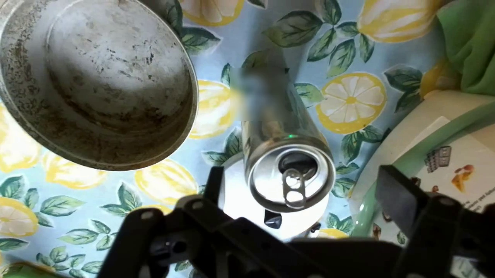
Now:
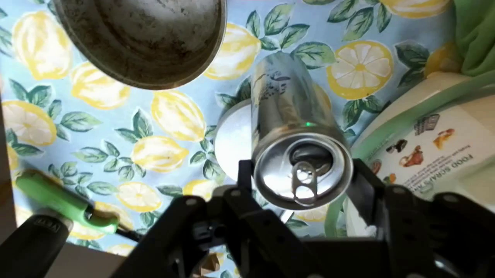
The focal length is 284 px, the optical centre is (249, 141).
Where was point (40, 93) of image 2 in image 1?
[13, 185]
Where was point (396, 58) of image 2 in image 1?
[388, 84]
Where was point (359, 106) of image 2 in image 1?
[358, 138]
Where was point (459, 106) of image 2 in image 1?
[471, 136]
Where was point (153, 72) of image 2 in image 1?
[129, 146]
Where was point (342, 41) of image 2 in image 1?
[326, 77]
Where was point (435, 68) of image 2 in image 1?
[431, 87]
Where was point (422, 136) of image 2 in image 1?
[436, 174]
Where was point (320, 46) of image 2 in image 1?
[304, 86]
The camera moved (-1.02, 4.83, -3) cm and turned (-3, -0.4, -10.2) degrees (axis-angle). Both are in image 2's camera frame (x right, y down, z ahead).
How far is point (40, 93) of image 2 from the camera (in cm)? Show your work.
Match in image 1: (13, 185)
Lens distortion: small
Corrected for the turn = (13, 185) rotated by (3, 0.4, 10.2) degrees = (14, 128)
Disparity in y = 128 - 93 = 35 px
Pixels from centre = 128 - 141 = -13 px
Depth = (focal length * move down - pixels from centre * move ahead) / disparity = (284 * 4.83 - (-13) * (-3)) / 35 = (1371.72 - 39) / 35 = 1332.72 / 35 = 38.1 cm
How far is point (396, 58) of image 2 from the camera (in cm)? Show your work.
Match in image 1: (388, 84)
Lens distortion: small
Corrected for the turn = (388, 84) rotated by (3, 0.4, 10.2) degrees = (401, 94)
Disparity in y = 94 - 58 = 36 px
Pixels from centre = 94 - 141 = -47 px
Depth = (focal length * move down - pixels from centre * move ahead) / disparity = (284 * 4.83 - (-47) * (-3)) / 36 = (1371.72 - 141) / 36 = 1230.72 / 36 = 34.2 cm
